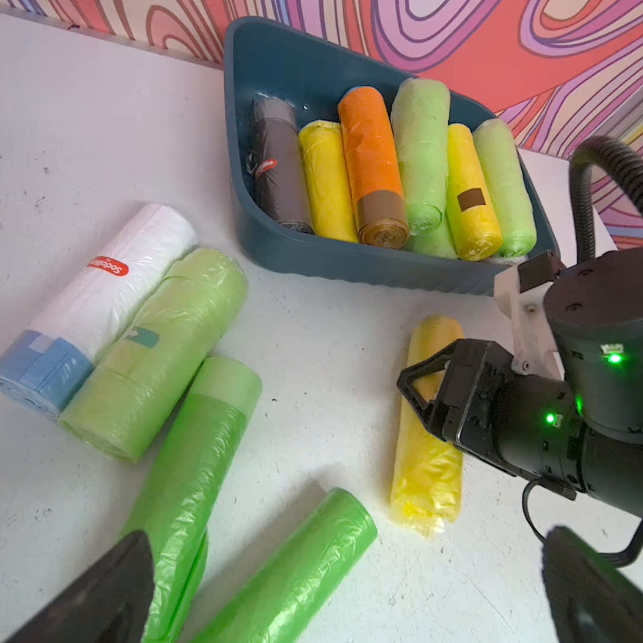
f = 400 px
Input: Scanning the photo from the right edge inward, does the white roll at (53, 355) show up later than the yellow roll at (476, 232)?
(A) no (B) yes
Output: B
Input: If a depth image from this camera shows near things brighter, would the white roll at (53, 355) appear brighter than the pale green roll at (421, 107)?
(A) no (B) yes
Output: B
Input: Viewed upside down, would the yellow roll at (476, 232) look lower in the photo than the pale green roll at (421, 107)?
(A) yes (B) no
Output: B
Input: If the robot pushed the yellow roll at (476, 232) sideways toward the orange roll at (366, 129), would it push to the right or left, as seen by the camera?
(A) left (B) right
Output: A
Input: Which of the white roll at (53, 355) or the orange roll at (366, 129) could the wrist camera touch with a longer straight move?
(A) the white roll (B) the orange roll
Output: B
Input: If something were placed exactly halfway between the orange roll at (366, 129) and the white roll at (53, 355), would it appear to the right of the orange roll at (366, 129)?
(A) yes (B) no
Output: B
